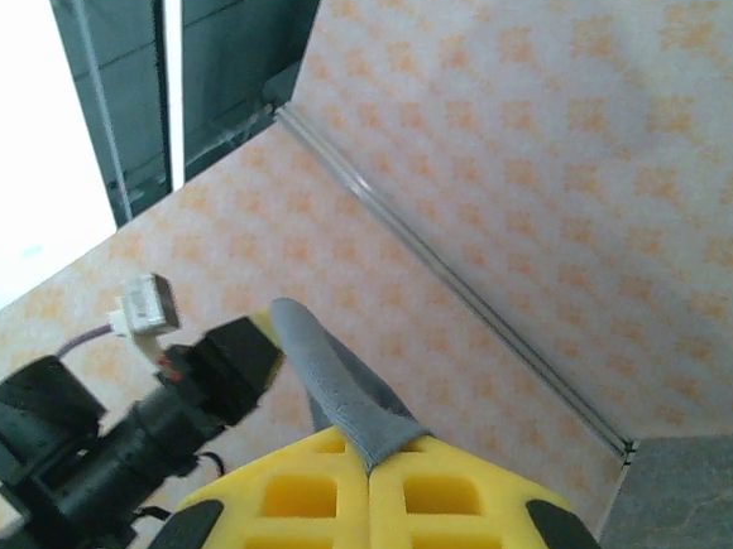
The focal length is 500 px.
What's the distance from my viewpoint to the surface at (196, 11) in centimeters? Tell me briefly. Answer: The camera is 308.1 cm from the surface at (196, 11).
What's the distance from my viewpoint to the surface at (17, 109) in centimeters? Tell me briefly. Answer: The camera is 186.5 cm from the surface at (17, 109).
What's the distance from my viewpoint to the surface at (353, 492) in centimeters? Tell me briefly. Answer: The camera is 6.7 cm from the surface at (353, 492).
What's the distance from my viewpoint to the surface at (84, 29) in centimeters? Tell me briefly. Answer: The camera is 200.3 cm from the surface at (84, 29).
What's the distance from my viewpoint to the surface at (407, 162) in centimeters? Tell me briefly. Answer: The camera is 85.8 cm from the surface at (407, 162).
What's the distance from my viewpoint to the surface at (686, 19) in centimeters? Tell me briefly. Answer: The camera is 46.8 cm from the surface at (686, 19).
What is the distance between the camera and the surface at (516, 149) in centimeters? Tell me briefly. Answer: 69.6 cm.
